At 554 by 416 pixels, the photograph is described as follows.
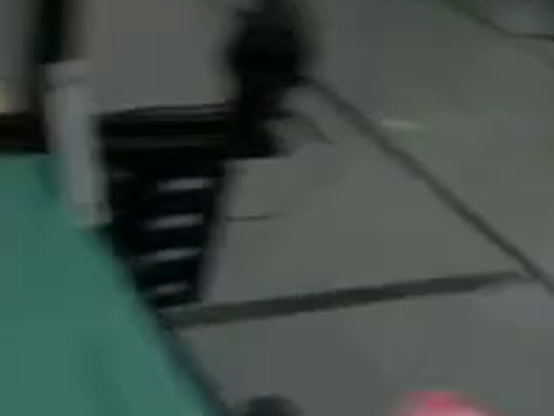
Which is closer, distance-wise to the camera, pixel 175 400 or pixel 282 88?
pixel 175 400

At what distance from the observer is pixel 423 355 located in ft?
7.212

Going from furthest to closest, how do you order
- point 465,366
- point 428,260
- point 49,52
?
point 428,260
point 465,366
point 49,52

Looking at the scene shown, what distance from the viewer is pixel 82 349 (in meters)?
0.664

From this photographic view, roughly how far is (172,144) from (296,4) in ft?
0.627

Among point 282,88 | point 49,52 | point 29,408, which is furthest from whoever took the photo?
point 282,88

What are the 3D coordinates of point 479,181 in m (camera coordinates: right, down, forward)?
(0.690, -0.084, 3.120)

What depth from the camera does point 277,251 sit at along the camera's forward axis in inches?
97.05

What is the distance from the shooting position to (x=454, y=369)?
2.169m

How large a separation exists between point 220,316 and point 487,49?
2736 millimetres

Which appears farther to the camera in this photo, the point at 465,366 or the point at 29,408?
the point at 465,366

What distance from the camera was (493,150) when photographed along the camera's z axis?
3.394 meters

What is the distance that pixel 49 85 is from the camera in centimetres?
84.4

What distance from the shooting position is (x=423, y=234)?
2.728m

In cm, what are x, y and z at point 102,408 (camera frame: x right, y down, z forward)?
(-11.9, 13.8, 61.6)

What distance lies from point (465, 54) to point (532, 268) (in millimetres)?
1812

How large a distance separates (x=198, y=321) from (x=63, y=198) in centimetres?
129.3

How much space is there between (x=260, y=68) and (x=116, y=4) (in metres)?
2.974

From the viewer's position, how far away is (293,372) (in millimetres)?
2027

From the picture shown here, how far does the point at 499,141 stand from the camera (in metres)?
3.466

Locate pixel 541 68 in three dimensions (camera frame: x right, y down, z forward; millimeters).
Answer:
(1253, -647, 4387)

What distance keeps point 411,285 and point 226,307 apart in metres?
0.566

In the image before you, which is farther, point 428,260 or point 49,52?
point 428,260
